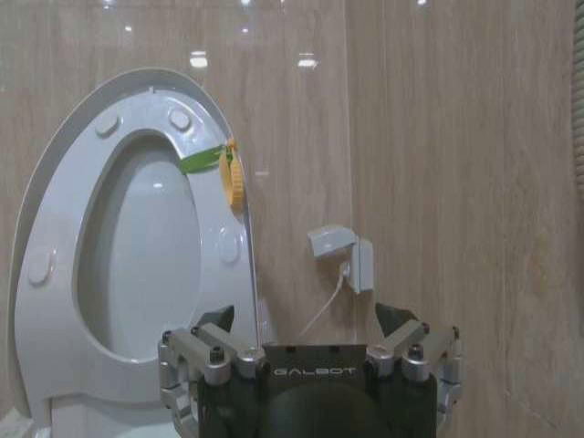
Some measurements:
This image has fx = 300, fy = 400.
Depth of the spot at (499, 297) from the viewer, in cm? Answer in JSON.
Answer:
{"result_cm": 32.8}
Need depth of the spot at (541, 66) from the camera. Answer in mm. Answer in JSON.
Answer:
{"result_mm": 269}
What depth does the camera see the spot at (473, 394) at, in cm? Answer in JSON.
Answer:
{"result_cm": 37.6}
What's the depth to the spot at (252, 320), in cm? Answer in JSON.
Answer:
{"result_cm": 42.4}
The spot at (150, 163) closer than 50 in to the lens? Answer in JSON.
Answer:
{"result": true}
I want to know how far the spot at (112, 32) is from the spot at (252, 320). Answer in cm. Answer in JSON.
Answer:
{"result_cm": 71.0}
